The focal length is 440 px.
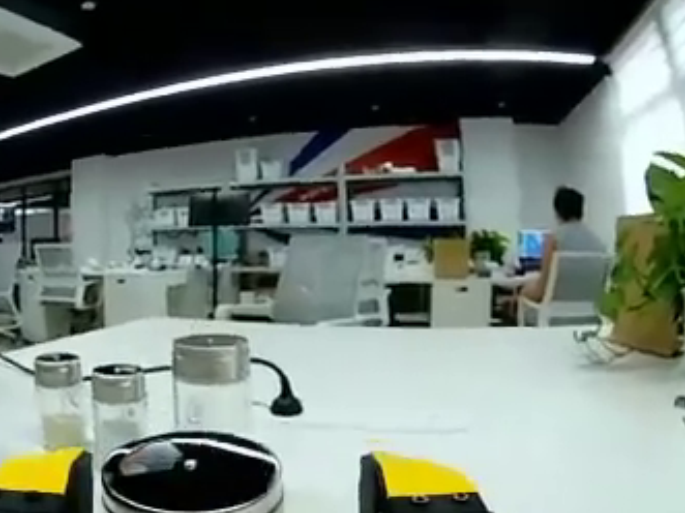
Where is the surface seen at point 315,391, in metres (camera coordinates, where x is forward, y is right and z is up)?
(0.567, -0.031, -0.180)

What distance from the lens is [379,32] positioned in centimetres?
322.9

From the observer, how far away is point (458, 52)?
3295mm

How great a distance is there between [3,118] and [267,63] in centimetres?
305.6

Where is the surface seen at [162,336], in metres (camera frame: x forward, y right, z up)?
(0.907, -0.396, -0.181)

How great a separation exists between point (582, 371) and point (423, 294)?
2.640 m

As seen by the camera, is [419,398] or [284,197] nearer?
[419,398]

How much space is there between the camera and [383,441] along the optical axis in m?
0.409

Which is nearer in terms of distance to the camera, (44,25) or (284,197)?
(44,25)

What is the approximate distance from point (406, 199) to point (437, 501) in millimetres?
5065

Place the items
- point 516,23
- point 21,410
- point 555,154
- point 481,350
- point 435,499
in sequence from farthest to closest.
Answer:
point 555,154
point 516,23
point 481,350
point 21,410
point 435,499

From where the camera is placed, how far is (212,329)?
1.011 meters

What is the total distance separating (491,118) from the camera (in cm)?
491.1

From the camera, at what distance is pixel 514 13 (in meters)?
2.867

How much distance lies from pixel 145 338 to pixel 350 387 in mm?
507

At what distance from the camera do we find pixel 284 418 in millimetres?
463

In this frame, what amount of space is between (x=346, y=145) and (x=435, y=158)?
108.3cm

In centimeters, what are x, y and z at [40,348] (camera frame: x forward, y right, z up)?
(68.4, -57.1, -18.3)

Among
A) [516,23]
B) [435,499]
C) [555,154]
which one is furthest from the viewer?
[555,154]

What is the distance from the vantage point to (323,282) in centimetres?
193.7

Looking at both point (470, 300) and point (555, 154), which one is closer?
point (470, 300)

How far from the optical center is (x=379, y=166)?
5.130 meters

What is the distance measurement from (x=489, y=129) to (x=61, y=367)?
17.346 ft
